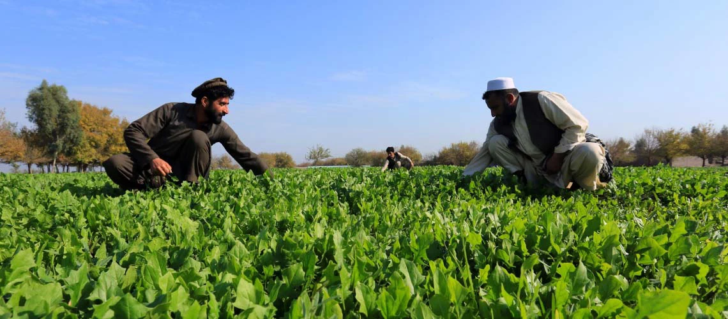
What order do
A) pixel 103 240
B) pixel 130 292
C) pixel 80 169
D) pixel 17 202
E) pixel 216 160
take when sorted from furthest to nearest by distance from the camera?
pixel 80 169, pixel 216 160, pixel 17 202, pixel 103 240, pixel 130 292

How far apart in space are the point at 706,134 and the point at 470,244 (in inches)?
2613

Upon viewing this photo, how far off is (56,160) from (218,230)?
235 ft

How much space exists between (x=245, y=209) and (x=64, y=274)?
52.6 inches

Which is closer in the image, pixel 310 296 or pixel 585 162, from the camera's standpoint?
pixel 310 296

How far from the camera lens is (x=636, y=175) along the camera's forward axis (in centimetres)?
586

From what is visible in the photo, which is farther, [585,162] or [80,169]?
[80,169]

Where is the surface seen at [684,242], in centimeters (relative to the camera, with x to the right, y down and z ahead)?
(134, 34, 155)

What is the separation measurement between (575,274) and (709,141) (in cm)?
6568

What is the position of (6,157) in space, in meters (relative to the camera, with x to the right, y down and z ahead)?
(-45.58, -0.20, 47.34)

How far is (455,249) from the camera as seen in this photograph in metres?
1.66

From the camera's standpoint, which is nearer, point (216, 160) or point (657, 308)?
point (657, 308)

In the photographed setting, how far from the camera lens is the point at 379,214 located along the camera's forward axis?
8.35ft

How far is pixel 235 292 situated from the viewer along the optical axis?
1.15 metres

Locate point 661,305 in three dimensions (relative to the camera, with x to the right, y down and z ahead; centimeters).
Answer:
(71, 35, 89)

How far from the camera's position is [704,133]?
49812mm

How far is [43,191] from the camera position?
4137mm

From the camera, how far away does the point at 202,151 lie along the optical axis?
440 centimetres

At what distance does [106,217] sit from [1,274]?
1.24 m

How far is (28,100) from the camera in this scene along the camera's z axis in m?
52.8

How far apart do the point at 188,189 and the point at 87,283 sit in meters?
2.73

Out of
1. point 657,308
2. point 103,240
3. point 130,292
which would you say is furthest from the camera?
point 103,240

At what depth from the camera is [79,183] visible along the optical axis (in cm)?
606
